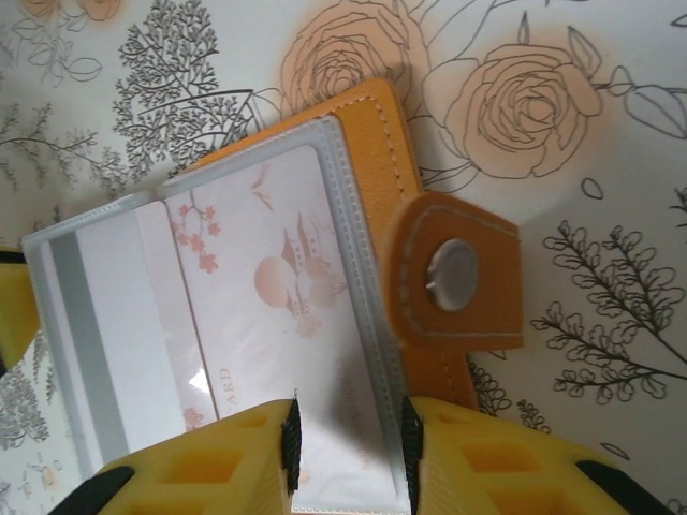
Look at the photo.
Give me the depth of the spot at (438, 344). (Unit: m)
Approximately 0.069 metres.
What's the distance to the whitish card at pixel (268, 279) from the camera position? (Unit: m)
Approximately 0.117 metres.
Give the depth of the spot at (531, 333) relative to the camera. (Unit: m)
Approximately 0.086 metres.
